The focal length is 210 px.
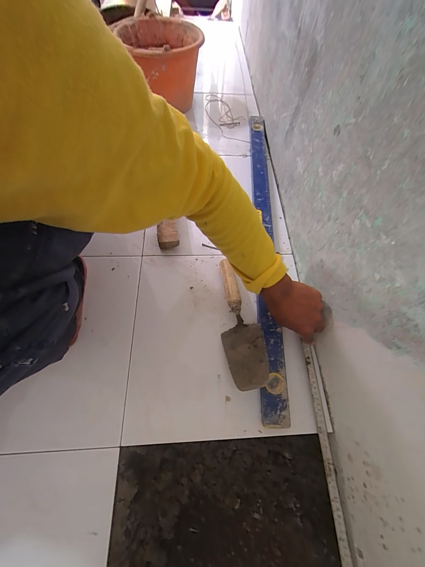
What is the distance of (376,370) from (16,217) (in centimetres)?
44.6

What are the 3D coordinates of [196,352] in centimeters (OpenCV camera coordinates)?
(-3.5, 15.0, 45.8)

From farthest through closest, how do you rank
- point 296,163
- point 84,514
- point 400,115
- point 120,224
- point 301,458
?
point 296,163 → point 301,458 → point 84,514 → point 400,115 → point 120,224

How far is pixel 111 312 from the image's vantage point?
483mm

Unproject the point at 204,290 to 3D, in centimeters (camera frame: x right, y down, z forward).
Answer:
(-1.9, 1.6, 51.5)

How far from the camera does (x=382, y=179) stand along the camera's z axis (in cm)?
29.0

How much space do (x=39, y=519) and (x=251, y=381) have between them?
15.81 inches

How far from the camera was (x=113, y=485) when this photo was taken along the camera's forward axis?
358 mm

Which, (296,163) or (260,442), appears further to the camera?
(296,163)

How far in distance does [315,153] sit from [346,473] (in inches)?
24.36

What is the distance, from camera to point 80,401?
41.0cm

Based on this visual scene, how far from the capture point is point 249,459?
0.416 m

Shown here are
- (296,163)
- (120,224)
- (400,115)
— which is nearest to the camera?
(120,224)

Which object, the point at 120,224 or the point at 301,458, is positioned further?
the point at 301,458

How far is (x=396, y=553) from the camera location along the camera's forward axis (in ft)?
0.900

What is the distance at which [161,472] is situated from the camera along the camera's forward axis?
389mm

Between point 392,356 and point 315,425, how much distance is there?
0.221 metres

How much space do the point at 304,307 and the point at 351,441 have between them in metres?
0.239

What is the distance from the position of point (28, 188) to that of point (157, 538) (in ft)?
1.804

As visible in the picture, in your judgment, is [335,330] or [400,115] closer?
[400,115]

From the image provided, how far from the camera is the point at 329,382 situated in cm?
42.2

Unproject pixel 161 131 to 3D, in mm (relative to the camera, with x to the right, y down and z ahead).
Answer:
(-45, -133, 184)

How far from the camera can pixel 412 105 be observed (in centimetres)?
24.8
